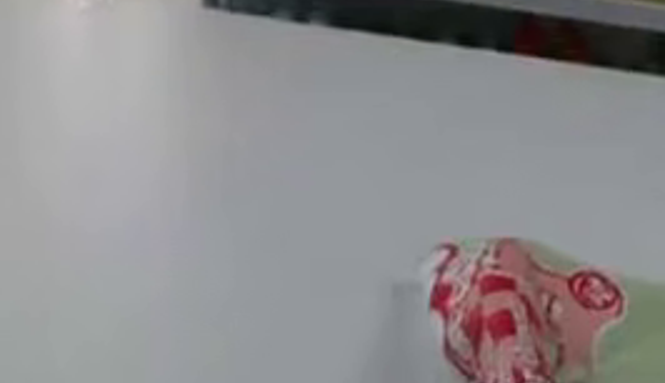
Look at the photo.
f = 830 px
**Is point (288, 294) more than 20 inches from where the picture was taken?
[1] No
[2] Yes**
[1]

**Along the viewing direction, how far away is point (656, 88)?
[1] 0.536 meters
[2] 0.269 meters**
[1]

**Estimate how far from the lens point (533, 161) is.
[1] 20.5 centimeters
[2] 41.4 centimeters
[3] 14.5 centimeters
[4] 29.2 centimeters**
[2]

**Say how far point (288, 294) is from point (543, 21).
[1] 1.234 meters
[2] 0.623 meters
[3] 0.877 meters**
[1]

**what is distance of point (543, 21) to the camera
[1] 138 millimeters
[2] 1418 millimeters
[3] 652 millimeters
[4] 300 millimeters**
[2]

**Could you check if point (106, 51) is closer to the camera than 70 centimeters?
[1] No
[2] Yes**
[2]

